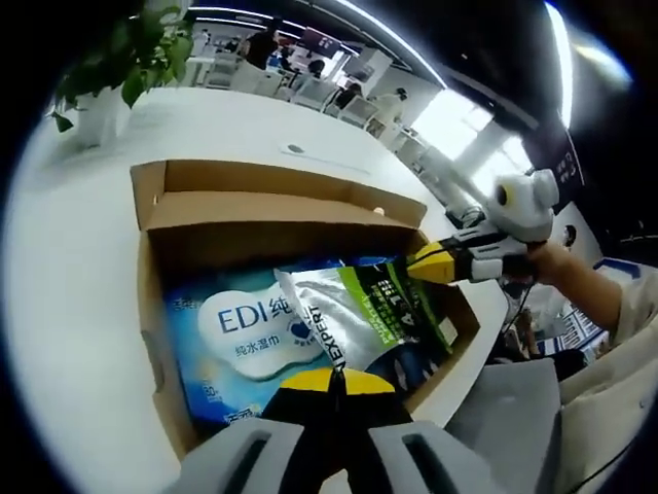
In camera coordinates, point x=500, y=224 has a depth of 188mm.
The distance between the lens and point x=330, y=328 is 136mm.
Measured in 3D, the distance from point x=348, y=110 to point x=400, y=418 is 3095mm.
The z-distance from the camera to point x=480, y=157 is 3246mm.
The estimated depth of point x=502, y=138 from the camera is 2786mm.
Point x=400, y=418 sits 61mm from the camera.
